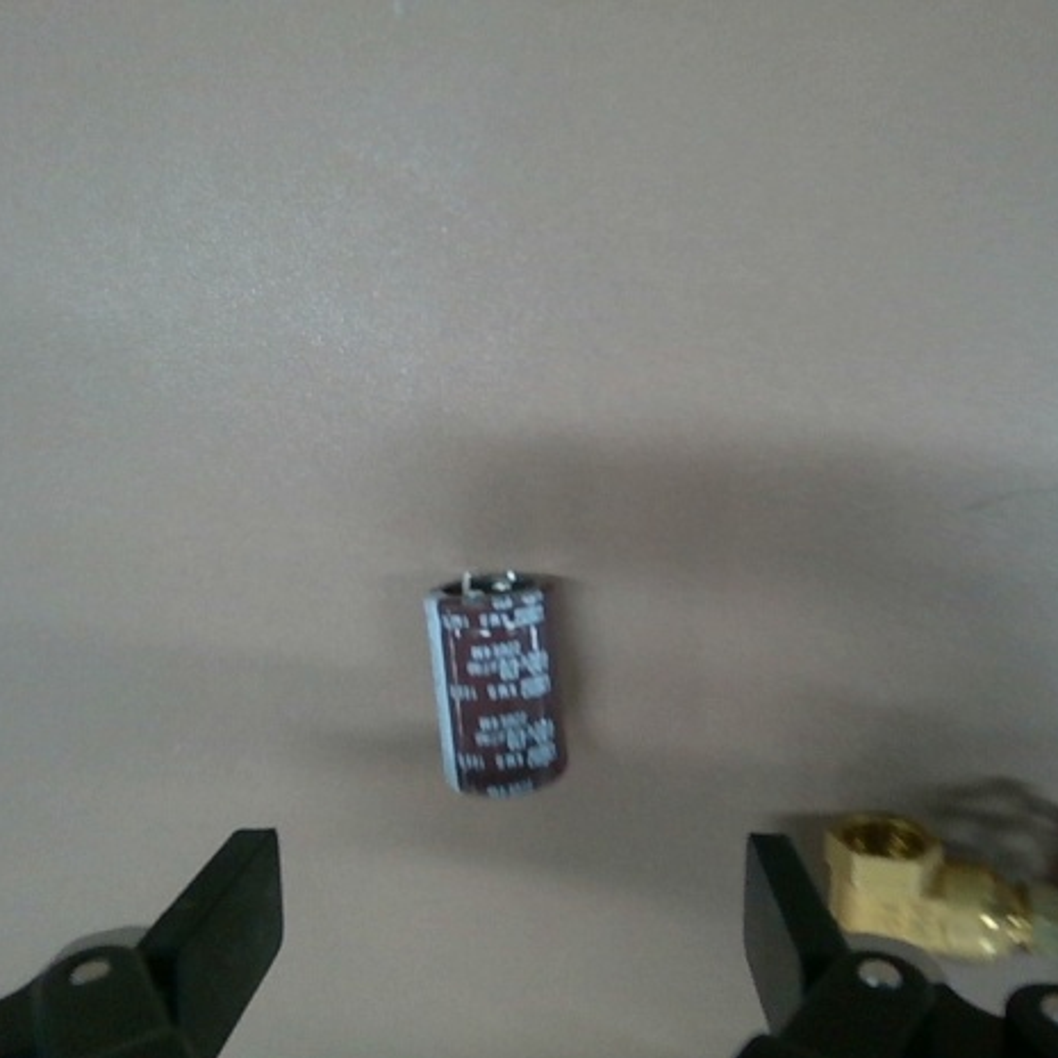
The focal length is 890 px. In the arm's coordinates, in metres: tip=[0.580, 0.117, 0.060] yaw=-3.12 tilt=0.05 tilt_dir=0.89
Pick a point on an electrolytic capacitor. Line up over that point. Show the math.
Electrolytic capacitor: at (497, 681)
Going straight down, the gripper lands at: (528, 802)
Error right in the picture ~ -0.005 m
Error up in the picture ~ 0.030 m
Picture right, in the arm's axes = (cos(yaw), sin(yaw)) = (cos(-3.12), sin(-3.12)) = (-1.000, -0.022)
Picture up, in the arm's axes = (-sin(yaw), cos(yaw)) = (0.022, -1.000)
Move = error right * picture right + error up * picture up = -0.005 * (-1.000, -0.022) + 0.030 * (0.022, -1.000) = (0.006, -0.030) m
New position = tip + move = (0.580, 0.117) + (0.006, -0.030) = (0.586, 0.087) m
Distance to move = sqrt(0.006**2 + (-0.030)**2) = 0.031 m
Lined up before moving (within 0.02 m)? 0.031 >= 0.02, so no
